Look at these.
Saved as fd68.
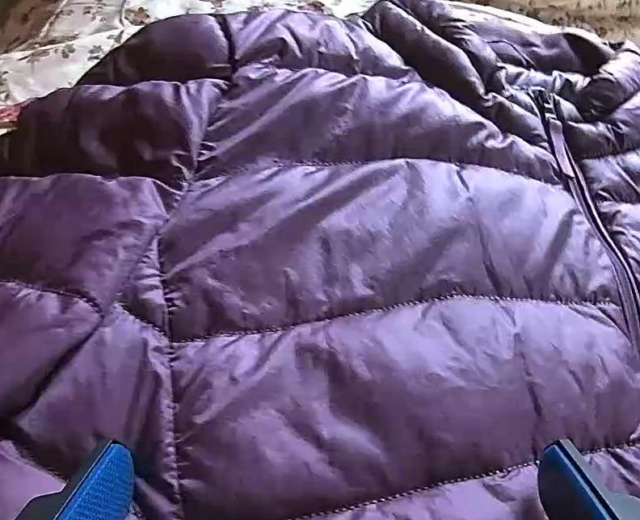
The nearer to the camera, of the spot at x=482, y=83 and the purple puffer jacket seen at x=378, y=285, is the purple puffer jacket seen at x=378, y=285.
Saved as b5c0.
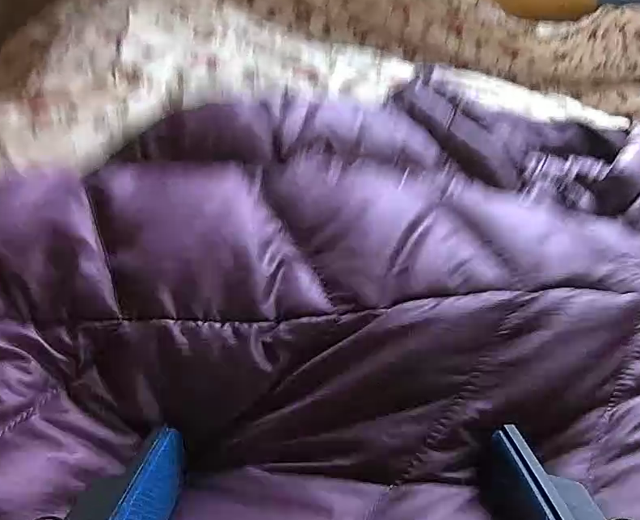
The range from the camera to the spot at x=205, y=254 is 5.0 inches.
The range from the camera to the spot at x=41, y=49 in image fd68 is 9.9 inches.
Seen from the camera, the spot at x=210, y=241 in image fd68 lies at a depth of 5.6 inches.
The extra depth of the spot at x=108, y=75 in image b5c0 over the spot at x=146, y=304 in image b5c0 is 10.3 inches.
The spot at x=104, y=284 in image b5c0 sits 4.8 inches from the camera.
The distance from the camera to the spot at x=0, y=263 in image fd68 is 5.2 inches.
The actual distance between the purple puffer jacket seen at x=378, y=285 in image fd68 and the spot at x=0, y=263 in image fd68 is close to 4.6 inches.
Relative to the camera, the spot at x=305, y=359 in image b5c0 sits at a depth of 4.6 inches.
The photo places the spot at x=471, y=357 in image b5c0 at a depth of 4.6 inches.
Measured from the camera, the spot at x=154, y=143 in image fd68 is 6.3 inches away.
